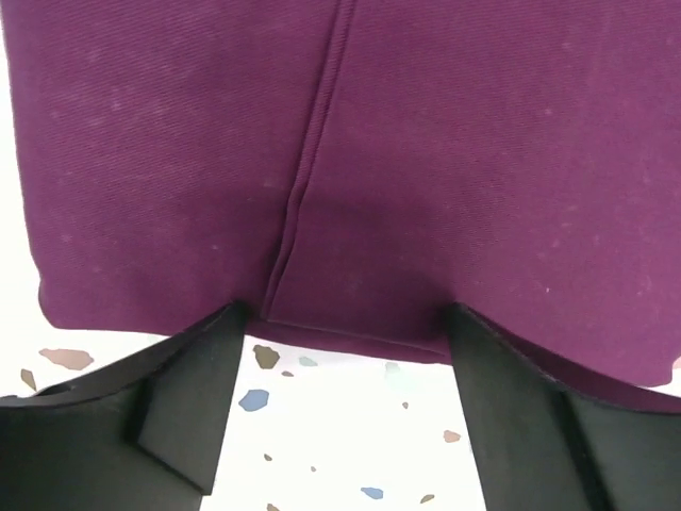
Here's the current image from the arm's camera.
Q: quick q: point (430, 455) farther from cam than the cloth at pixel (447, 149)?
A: Yep.
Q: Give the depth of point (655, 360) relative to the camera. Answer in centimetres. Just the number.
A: 16.6
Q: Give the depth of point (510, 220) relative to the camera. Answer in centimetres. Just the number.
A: 12.9
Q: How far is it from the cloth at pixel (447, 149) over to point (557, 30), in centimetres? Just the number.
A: 4.1
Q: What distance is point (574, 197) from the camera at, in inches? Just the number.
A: 5.1
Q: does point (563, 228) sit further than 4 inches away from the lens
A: Yep.
